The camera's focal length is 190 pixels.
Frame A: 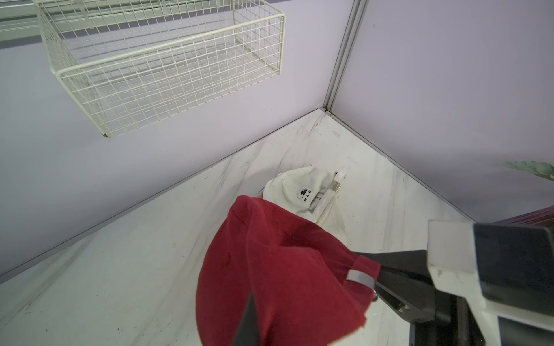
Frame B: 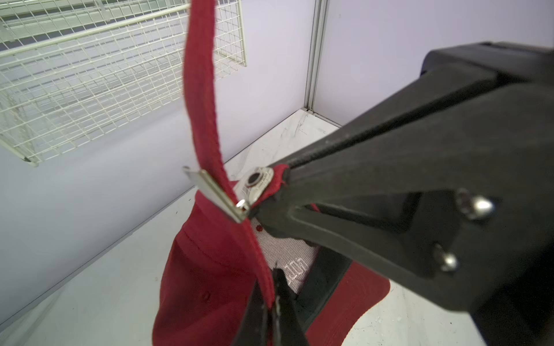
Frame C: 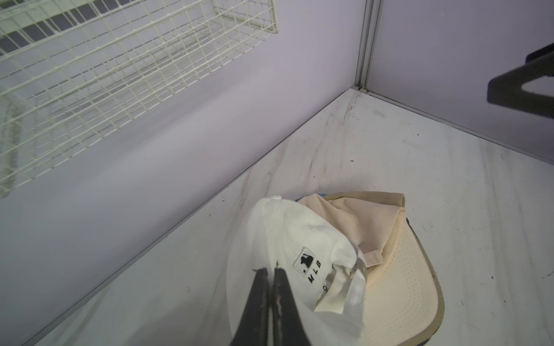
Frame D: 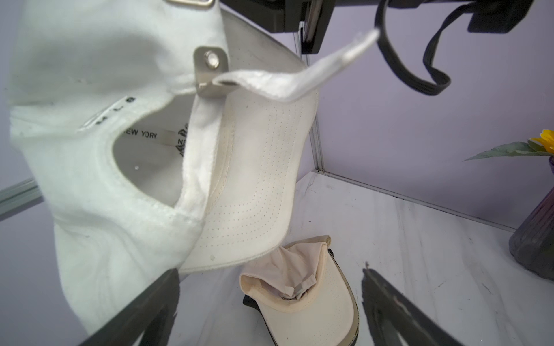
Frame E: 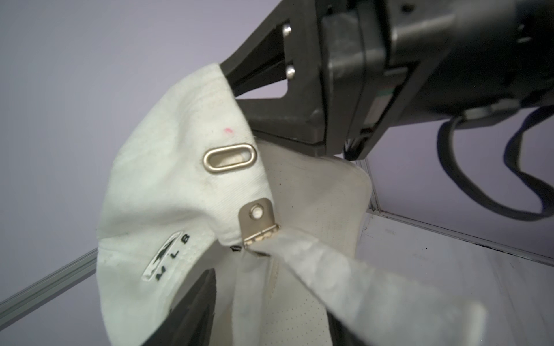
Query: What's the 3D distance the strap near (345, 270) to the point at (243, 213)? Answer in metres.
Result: 0.045 m
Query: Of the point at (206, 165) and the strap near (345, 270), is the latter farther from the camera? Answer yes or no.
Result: No
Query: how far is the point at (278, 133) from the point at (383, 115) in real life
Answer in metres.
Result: 0.047 m
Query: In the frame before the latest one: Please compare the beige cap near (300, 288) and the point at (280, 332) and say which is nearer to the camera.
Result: The point at (280, 332)
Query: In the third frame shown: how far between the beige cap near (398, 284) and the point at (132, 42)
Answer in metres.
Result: 0.476 m
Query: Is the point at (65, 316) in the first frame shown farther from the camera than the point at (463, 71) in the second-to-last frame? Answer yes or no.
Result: No
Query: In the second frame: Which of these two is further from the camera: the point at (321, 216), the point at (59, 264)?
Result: The point at (59, 264)
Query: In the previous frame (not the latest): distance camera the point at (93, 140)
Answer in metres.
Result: 0.106 m
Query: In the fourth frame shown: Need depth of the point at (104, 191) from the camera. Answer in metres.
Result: 0.101 m
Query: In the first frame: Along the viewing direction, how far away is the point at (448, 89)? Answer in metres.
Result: 0.517 m
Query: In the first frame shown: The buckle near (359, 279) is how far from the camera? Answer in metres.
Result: 0.172 m
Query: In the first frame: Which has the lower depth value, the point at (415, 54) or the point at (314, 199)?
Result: The point at (314, 199)
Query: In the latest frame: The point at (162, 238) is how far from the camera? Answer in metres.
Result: 0.117 m
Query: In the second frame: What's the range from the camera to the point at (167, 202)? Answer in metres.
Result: 0.524 m
